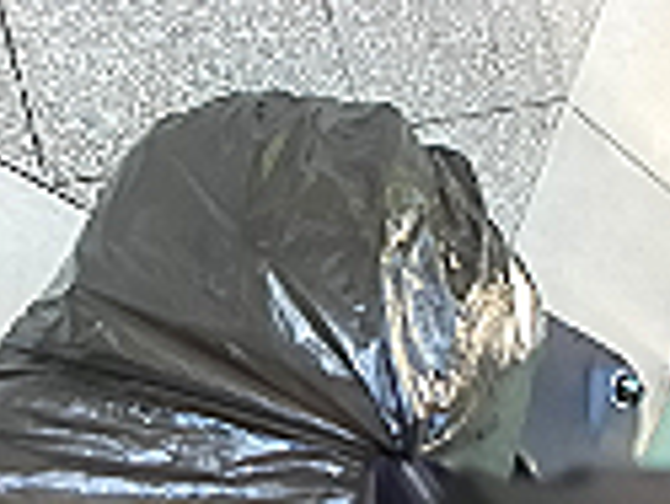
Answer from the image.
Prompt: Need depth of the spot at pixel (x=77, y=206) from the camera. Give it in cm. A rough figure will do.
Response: 72 cm.

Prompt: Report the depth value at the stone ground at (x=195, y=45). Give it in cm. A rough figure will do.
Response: Roughly 84 cm.

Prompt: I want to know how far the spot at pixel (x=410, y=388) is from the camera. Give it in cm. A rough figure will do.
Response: I'd say 13 cm.

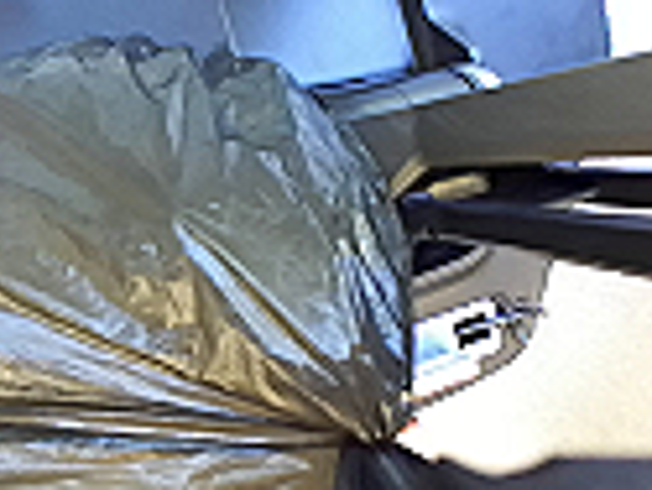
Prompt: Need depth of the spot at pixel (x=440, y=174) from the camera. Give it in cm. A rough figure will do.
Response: 26 cm.

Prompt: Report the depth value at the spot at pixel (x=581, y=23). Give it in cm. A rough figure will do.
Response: Roughly 54 cm.

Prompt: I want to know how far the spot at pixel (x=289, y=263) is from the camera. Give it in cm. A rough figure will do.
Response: I'd say 14 cm.

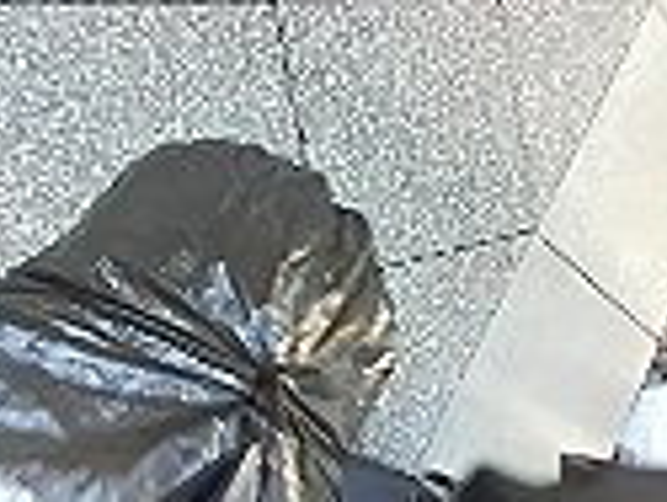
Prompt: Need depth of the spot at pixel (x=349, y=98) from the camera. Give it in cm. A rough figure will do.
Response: 104 cm.

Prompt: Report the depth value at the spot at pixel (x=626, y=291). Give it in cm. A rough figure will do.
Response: Roughly 140 cm.

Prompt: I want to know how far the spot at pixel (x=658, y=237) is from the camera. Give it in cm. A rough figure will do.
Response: I'd say 147 cm.

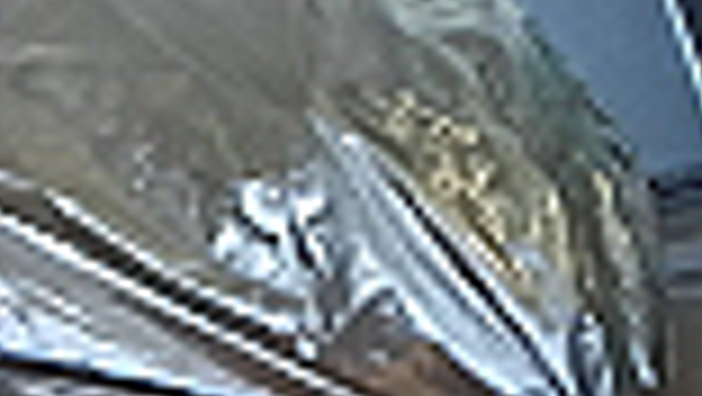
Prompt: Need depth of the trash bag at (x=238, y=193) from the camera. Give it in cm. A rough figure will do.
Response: 15 cm.

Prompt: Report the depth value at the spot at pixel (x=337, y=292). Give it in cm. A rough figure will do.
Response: Roughly 14 cm.

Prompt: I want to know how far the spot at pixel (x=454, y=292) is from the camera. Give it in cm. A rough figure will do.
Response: I'd say 14 cm.

